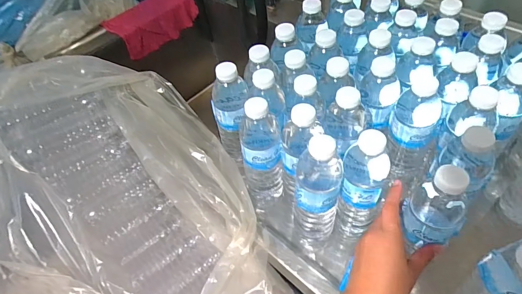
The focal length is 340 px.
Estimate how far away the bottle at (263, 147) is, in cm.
52.8
